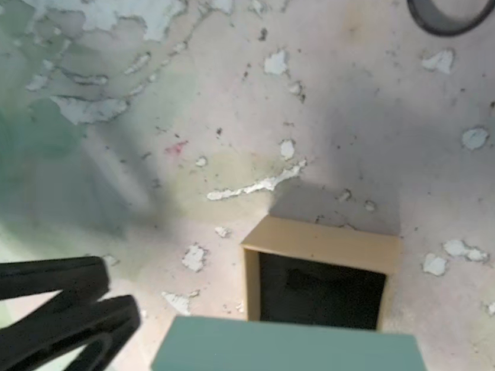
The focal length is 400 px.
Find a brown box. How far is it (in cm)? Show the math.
Position in the image: (319, 273)
Endpoints: (244, 267), (390, 277)
Apparent size = sqrt((390 - 244)^2 + (277 - 267)^2) = 146 px
True size: about 5.1 cm
Distance from the camera = focal length * true size / apparent size = 400 * 5.1 / 146 = 14.0 cm
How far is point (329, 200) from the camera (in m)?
0.142
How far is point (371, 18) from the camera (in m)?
0.118
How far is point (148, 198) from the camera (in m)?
0.163
